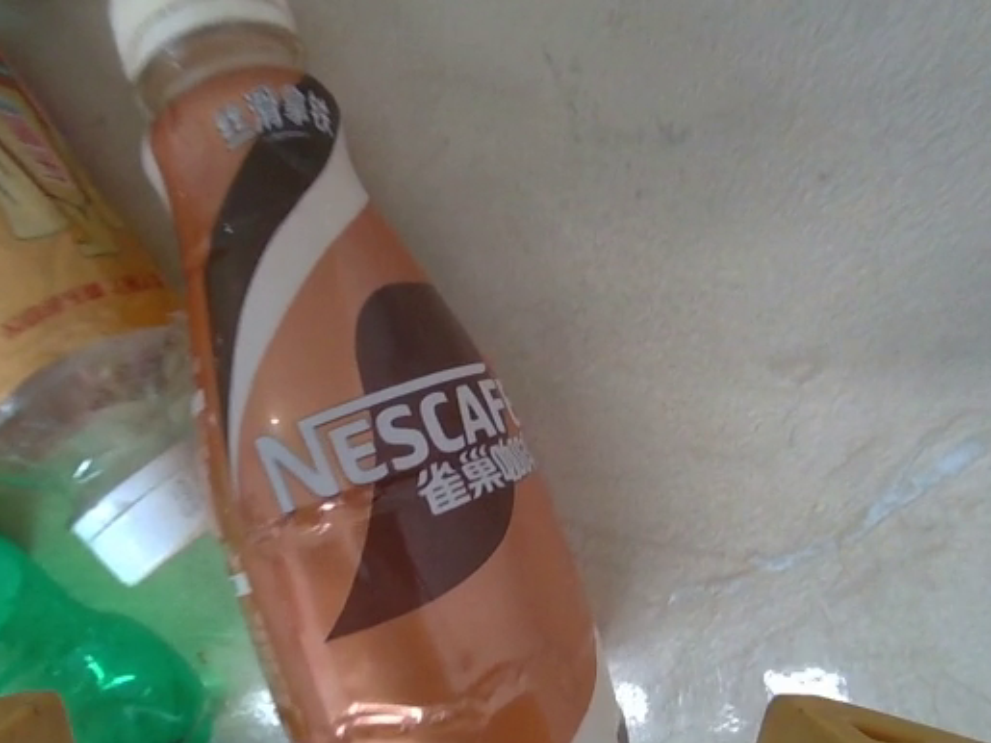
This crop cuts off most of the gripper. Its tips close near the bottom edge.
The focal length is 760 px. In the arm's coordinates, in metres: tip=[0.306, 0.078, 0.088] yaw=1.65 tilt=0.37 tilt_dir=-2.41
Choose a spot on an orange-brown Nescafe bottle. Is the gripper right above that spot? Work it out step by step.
Orange-brown Nescafe bottle: pixel (393, 578)
Going straight down, the gripper lands at: (443, 665)
Offset right in the picture: about -0.007 m
Offset up in the picture: about 0.013 m
Picture right, in the arm's axes = (cos(yaw), sin(yaw)) = (cos(1.65), sin(1.65)) = (-0.079, 0.997)
Picture up, in the arm's axes = (-sin(yaw), cos(yaw)) = (-0.997, -0.079)
Move = offset right * picture right + offset up * picture up = -0.007 * (-0.079, 0.997) + 0.013 * (-0.997, -0.079) = (-0.012, -0.008) m
Target = tip + move = (0.306, 0.078) + (-0.012, -0.008) = (0.294, 0.070) m
Distance to move = sqrt((-0.012)^2 + (-0.008)^2) = 0.014 m
Lined up (within 0.02 m)? 0.014 < 0.02, so yes
